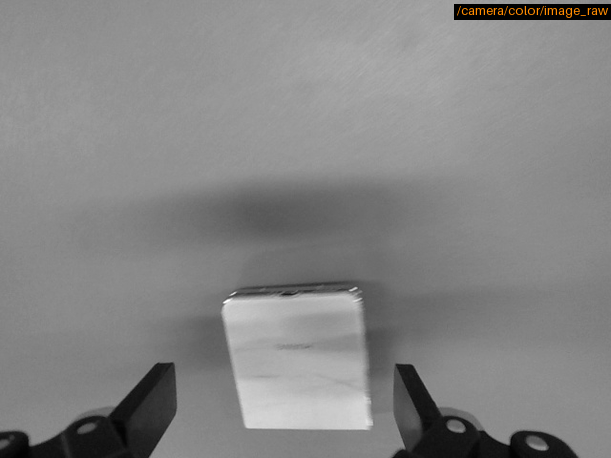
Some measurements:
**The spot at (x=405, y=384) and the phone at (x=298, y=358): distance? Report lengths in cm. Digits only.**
6.7

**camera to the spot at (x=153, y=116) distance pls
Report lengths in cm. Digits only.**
17.8

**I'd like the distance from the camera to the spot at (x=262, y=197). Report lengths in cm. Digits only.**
18.5

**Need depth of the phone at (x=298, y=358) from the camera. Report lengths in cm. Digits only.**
18.4

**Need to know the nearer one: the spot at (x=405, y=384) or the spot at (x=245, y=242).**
spot at (x=405, y=384)

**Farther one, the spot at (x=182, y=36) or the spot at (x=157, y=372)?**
spot at (x=182, y=36)

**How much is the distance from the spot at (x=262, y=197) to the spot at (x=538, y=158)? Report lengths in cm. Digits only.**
13.1

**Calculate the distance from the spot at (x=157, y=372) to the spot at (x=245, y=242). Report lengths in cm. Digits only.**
7.6

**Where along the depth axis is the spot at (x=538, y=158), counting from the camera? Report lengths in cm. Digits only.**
16.9

